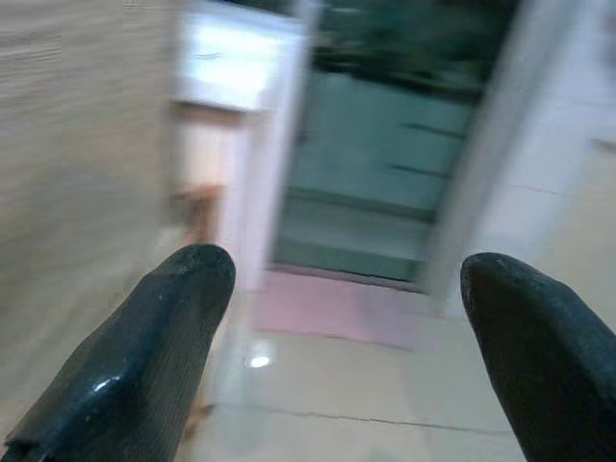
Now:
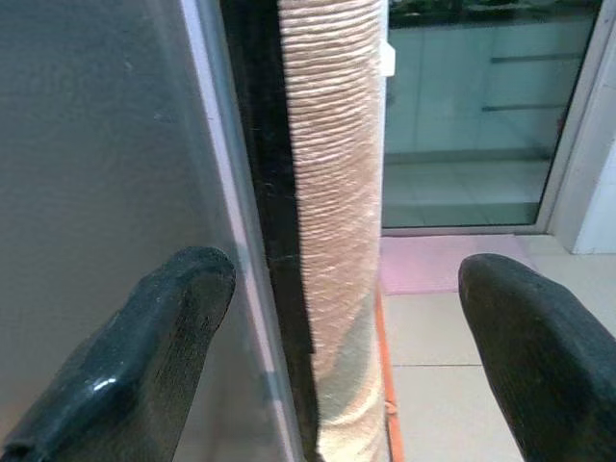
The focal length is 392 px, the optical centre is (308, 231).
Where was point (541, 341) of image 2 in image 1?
on the gripper
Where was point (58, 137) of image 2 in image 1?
out of view
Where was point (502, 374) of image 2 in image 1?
on the gripper
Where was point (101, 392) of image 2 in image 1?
on the gripper
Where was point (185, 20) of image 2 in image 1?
out of view
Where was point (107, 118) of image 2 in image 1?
out of view
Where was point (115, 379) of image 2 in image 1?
on the gripper
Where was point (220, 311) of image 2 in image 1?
on the gripper
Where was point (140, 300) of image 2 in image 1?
on the gripper
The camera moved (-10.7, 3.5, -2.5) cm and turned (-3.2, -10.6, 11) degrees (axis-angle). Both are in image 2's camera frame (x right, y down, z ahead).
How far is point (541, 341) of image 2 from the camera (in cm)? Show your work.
Same point in image 1: it moves with the camera, so can't triangulate
Estimated depth ≈ 6.6 cm
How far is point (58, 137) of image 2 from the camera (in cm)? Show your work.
Same point in image 1: out of view, so can't triangulate
Estimated depth ≈ 9.8 cm
